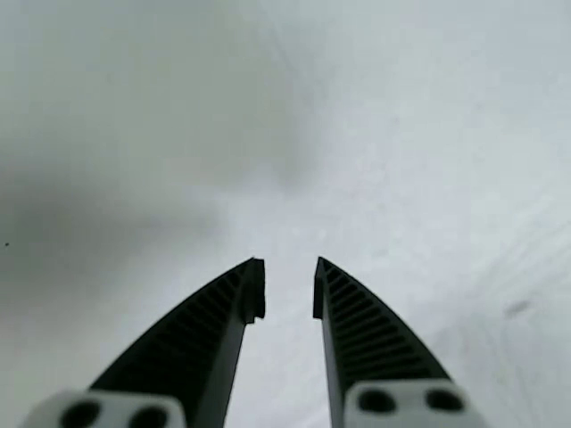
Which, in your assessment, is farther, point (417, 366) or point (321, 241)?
point (321, 241)

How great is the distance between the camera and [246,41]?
15.4 cm

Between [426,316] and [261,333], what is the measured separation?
0.068 meters

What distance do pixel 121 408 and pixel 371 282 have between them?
0.367 feet

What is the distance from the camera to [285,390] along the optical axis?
0.160 metres

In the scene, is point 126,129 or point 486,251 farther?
point 486,251

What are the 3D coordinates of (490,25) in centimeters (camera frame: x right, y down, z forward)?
(8.5, -7.8, 16.8)

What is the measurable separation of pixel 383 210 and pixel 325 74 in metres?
0.059

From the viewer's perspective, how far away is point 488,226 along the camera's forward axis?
0.557ft

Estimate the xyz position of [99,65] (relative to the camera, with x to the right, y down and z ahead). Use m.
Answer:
(-0.068, -0.054, 0.148)

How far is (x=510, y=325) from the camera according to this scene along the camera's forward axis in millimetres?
172

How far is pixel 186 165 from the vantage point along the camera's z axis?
15.3 cm

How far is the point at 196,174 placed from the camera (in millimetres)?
153

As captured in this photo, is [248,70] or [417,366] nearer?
[417,366]

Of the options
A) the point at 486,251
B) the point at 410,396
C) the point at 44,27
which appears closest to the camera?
the point at 410,396

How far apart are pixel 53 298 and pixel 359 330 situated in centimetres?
11.4

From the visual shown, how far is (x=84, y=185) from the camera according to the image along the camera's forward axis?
0.486 feet

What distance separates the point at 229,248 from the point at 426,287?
0.269 ft

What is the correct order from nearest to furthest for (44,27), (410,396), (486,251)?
(410,396) < (44,27) < (486,251)

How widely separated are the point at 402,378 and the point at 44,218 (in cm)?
13.3

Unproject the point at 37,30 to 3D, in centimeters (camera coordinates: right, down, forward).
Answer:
(-9.0, -6.6, 14.5)

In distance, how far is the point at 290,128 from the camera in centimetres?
15.8

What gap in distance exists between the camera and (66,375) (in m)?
0.149
